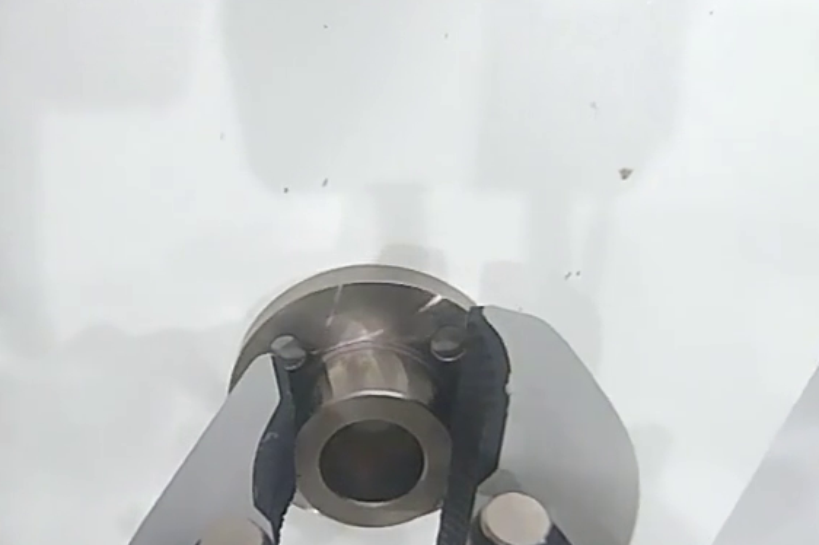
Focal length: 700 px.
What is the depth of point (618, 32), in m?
0.109
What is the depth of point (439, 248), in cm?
12.7
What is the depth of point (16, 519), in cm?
15.9
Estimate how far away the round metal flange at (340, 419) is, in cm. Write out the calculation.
Actual size ≈ 4.5 cm
Opposite edges: (328, 516), (360, 266)
Size in the image = sqrt((360 - 328)^2 + (516 - 266)^2) = 252 px
Depth = focal length * actual size / size in the image = 700 * 4.5 / 252 = 12.5 cm
